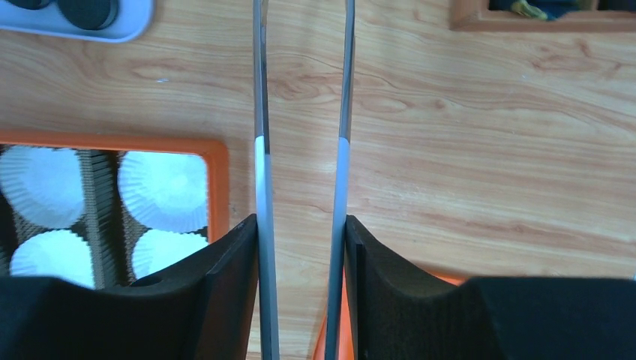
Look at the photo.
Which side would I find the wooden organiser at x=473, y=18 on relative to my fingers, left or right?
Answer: Right, no doubt.
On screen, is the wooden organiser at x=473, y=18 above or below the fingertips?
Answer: In the picture, the wooden organiser at x=473, y=18 is above the fingertips.
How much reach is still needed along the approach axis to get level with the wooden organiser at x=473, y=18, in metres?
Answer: 0.176 metres.
